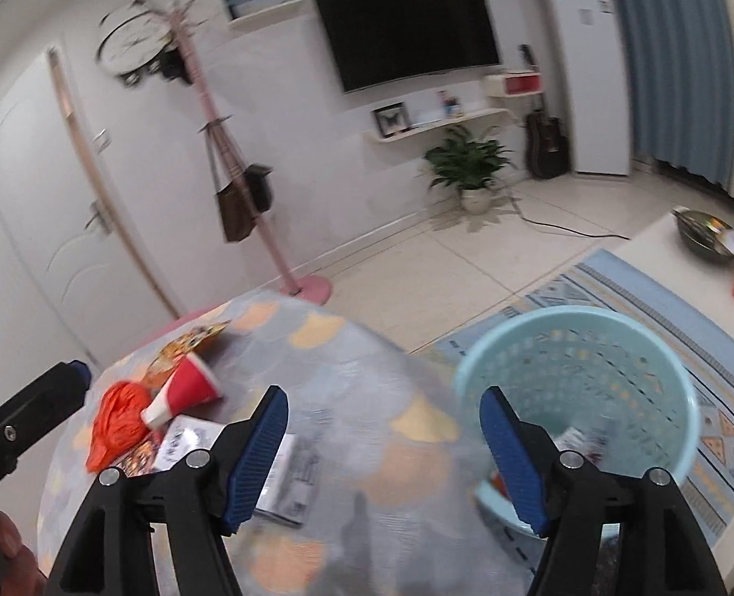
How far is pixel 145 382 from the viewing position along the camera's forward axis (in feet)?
0.940

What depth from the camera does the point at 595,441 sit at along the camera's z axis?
1.217ft

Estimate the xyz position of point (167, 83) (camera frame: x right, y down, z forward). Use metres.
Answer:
(-0.988, -1.049, 1.150)

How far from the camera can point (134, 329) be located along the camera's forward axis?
64.65 inches

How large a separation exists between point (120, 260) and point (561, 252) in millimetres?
2289

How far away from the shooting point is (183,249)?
1594 millimetres

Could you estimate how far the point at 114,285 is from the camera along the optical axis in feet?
4.842

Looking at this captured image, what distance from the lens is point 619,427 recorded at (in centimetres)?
32.7

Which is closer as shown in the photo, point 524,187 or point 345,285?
point 345,285

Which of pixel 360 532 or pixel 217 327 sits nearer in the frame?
pixel 360 532

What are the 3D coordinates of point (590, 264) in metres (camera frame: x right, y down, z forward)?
(0.587, -0.095, 0.735)

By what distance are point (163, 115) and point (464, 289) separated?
5.541ft

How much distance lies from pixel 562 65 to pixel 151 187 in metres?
2.643

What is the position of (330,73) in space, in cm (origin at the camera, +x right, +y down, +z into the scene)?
(-20.5, -115.9, 142.3)

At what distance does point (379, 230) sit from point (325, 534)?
186.6cm

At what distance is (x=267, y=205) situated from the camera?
1.423 metres

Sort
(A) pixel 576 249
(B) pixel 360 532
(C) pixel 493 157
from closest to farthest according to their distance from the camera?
(B) pixel 360 532
(A) pixel 576 249
(C) pixel 493 157

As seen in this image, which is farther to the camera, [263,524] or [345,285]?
[345,285]

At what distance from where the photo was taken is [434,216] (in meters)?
2.024

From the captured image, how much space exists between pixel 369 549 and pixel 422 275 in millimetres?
1485

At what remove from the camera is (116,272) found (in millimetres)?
1451

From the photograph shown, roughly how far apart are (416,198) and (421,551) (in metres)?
1.964

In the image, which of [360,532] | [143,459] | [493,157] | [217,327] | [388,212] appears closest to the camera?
[360,532]
